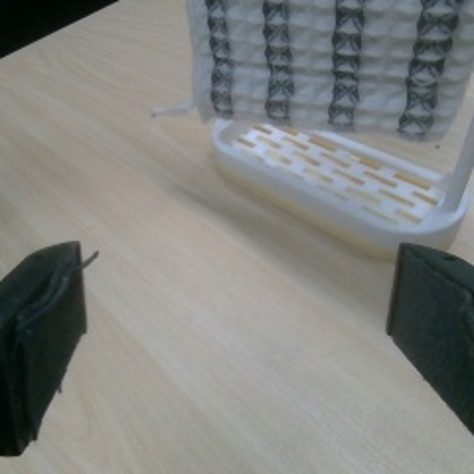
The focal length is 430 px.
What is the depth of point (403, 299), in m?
0.092
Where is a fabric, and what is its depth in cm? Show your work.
Pixel: (315, 64)
Opposite edges: (194, 70), (473, 70)
Size in the image = 473 - 194 = 279 px
Actual size ≈ 13.4 cm
Depth = focal length * actual size / size in the image = 430 * 13.4 / 279 = 20.7 cm
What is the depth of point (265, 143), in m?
0.301
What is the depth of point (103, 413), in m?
0.206
